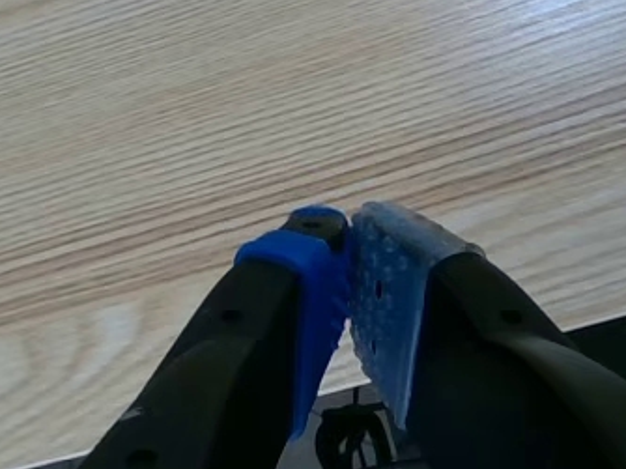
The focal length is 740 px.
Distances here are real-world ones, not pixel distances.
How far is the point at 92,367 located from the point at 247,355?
0.379ft

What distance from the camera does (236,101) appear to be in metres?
0.190

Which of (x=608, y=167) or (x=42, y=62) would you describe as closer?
(x=608, y=167)

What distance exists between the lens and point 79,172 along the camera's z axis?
193 millimetres

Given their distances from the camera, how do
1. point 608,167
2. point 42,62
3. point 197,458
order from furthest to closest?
1. point 42,62
2. point 608,167
3. point 197,458

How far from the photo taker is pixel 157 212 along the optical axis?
0.620 ft

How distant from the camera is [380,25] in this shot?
0.188m

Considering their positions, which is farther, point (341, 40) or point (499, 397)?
point (341, 40)

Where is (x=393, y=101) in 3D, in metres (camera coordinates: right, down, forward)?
(0.020, -0.033, 0.185)

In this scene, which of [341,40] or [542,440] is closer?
[542,440]

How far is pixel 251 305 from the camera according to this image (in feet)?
0.308

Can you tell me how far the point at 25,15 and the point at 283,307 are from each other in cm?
14.9

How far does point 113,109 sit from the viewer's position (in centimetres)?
19.4

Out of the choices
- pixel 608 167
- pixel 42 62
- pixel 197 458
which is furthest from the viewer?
pixel 42 62

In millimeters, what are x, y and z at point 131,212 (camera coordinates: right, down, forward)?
(-47, -6, 190)

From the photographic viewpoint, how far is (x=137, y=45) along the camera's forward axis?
0.196 m

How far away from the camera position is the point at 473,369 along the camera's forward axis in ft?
0.288

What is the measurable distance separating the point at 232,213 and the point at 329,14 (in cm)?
5.8

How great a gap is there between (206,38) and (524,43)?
0.082m

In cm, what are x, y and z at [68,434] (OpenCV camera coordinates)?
(-6.2, 5.0, 18.4)

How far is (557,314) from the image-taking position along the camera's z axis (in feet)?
0.569

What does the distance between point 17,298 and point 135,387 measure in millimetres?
40

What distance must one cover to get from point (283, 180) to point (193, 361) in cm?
10.8
